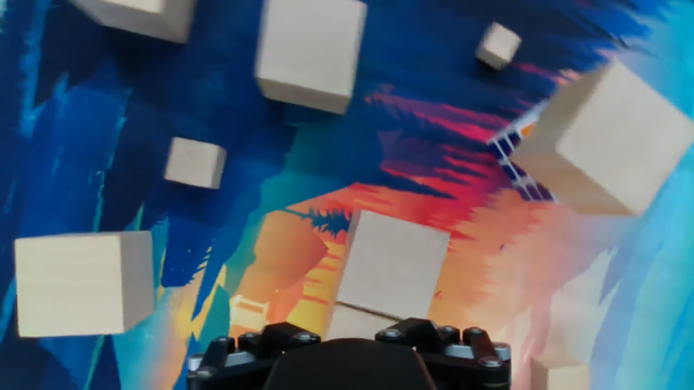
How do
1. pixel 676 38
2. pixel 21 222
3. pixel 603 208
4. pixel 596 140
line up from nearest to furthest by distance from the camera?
pixel 596 140 → pixel 603 208 → pixel 21 222 → pixel 676 38

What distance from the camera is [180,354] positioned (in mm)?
356

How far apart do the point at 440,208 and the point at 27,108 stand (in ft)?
1.003

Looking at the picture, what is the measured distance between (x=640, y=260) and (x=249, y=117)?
0.319 metres

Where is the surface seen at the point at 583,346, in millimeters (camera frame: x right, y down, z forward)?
(180, 111, 380)

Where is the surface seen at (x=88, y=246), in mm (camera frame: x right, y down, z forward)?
(-157, 26, 293)

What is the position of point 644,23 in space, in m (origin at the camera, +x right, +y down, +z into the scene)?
(0.229, -0.139, 0.382)

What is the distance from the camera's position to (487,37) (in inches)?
14.11

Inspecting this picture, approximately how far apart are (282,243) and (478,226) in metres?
0.149

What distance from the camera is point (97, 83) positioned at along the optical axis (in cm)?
35.0

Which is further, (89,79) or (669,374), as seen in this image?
(669,374)

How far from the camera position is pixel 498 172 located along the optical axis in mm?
374

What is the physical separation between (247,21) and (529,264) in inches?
10.97

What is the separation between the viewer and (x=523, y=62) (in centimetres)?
37.4

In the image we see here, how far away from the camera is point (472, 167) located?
37.3cm

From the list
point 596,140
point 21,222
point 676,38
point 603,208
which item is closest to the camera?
point 596,140

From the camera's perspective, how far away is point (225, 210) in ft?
1.174

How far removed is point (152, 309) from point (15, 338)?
0.099 m

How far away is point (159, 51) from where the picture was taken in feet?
1.157

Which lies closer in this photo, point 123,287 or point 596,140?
point 596,140

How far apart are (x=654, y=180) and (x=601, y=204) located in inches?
1.15

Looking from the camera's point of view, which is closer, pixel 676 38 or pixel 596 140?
pixel 596 140

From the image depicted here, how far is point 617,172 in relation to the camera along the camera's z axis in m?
0.260
